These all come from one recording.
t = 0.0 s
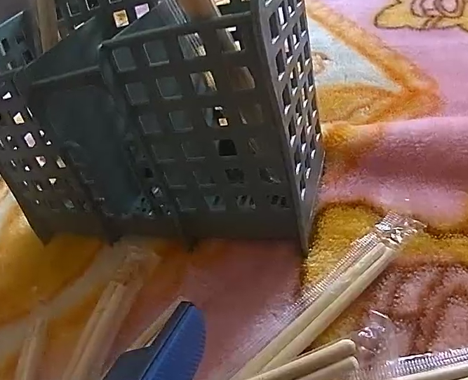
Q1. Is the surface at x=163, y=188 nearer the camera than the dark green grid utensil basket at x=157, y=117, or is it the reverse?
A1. The dark green grid utensil basket at x=157, y=117 is the nearer one.

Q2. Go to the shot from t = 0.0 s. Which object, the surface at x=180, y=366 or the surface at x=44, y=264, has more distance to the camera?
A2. The surface at x=44, y=264, by depth.

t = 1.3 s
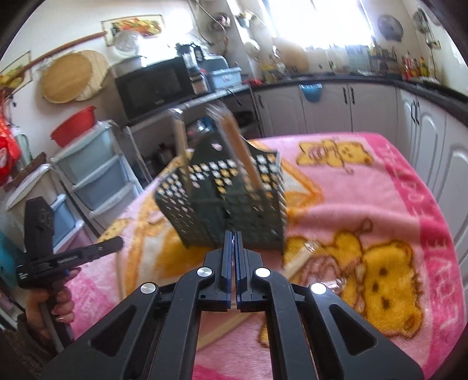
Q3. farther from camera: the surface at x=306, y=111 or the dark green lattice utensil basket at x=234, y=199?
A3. The more distant is the surface at x=306, y=111.

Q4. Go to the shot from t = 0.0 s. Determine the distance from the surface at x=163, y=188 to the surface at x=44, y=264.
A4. approx 4.1 inches

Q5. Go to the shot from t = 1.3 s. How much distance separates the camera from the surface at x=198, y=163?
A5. Approximately 10.8 inches.

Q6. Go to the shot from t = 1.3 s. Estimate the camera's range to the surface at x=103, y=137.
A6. Approximately 25.5 inches.

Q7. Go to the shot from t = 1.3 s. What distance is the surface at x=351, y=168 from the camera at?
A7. It's 13.5 inches away.

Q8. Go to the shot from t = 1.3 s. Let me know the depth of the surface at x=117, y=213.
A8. Depth: 30.5 inches.

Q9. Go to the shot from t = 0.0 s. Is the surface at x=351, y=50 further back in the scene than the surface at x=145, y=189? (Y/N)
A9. Y.

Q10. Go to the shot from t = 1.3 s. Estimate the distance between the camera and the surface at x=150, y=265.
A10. Looks like 11.1 inches.

